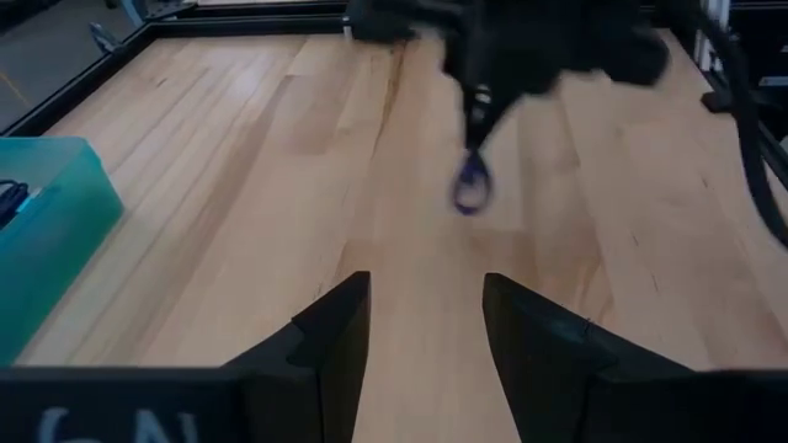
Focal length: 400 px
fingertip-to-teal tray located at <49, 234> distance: 0.308 metres.
